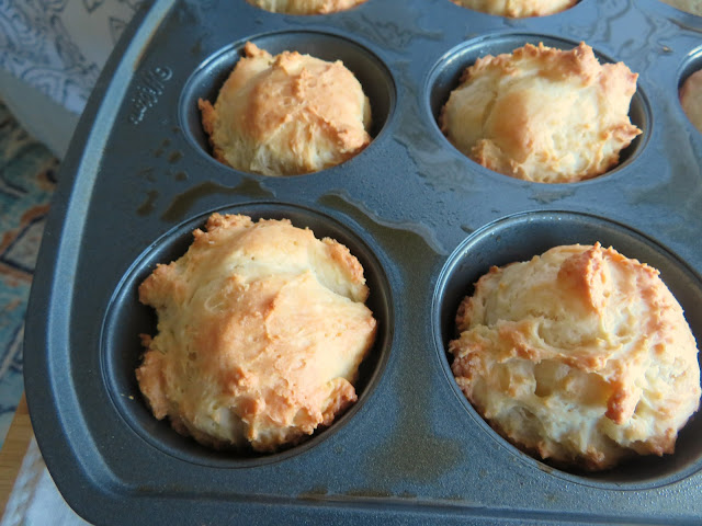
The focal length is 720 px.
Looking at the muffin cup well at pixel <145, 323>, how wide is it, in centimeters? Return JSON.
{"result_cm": 7.4}

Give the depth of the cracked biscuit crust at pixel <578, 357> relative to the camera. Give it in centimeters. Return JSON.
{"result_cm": 16.4}

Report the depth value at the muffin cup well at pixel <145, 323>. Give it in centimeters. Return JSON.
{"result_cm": 18.7}

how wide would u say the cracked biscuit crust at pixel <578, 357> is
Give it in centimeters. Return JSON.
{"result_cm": 5.9}

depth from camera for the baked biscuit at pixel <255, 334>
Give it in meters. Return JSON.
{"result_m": 0.166}

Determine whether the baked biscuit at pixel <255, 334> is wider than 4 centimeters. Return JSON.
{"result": true}

